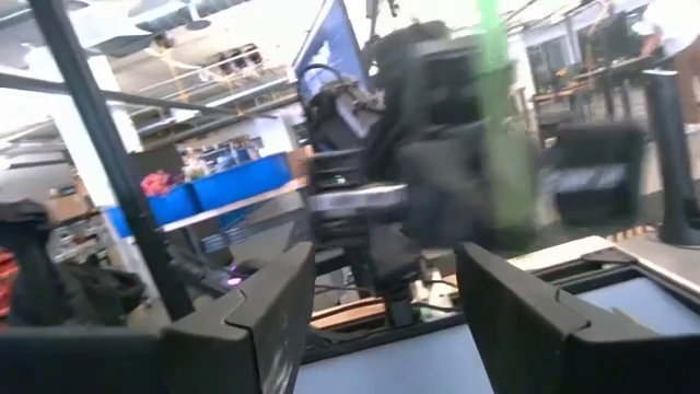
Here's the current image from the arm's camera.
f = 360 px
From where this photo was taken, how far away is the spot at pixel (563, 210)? Around 20.4 cm.
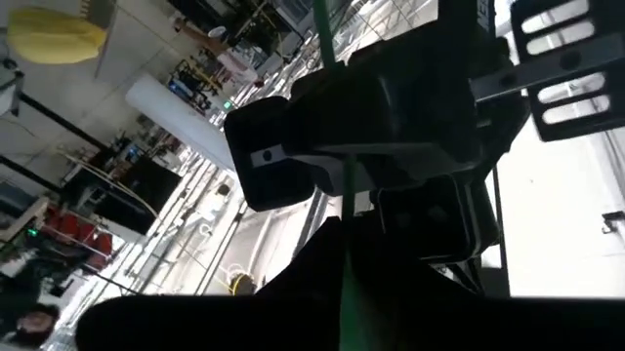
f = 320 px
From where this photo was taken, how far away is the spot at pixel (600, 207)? Around 229.6 cm.
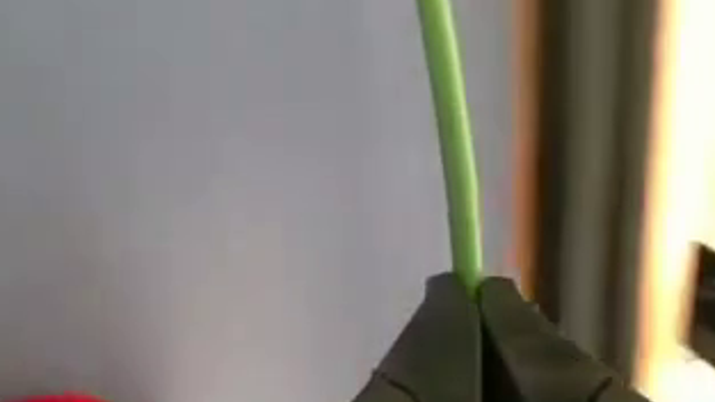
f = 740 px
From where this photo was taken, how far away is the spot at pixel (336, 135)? Around 13.9 cm.
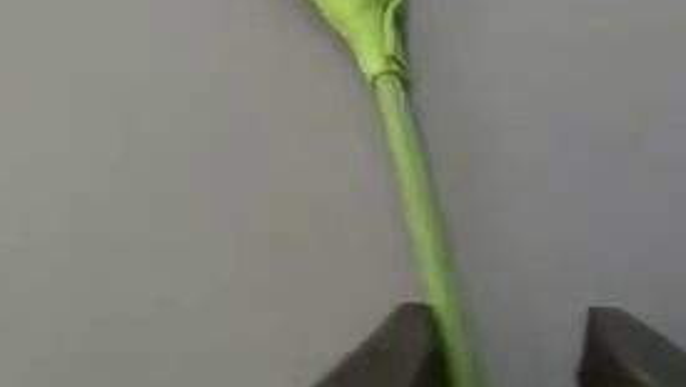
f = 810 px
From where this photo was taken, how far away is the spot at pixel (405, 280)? Around 9.6 cm.
